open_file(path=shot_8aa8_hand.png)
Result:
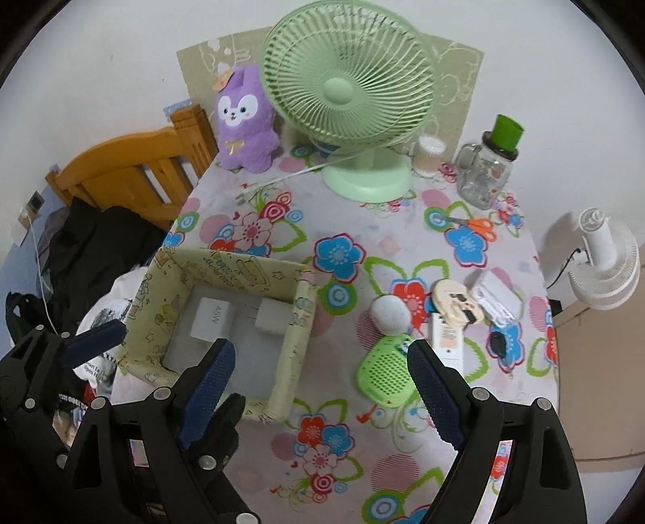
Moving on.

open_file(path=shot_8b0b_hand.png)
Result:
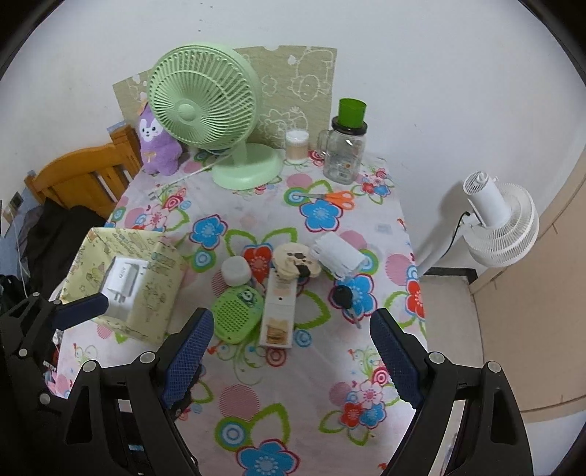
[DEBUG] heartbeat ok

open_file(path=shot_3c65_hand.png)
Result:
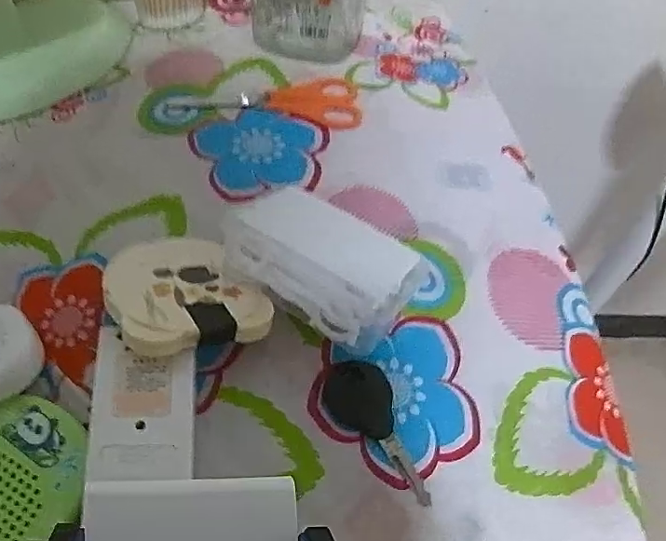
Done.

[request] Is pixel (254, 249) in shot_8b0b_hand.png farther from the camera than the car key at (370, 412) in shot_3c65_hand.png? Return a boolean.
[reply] true
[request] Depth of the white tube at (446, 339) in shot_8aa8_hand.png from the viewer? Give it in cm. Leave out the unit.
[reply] 27
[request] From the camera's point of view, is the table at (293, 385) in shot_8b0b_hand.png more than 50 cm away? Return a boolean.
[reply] false
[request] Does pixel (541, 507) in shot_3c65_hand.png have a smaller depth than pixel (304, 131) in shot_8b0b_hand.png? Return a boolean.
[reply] true
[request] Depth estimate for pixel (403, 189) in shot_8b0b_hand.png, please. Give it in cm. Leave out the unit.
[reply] 65
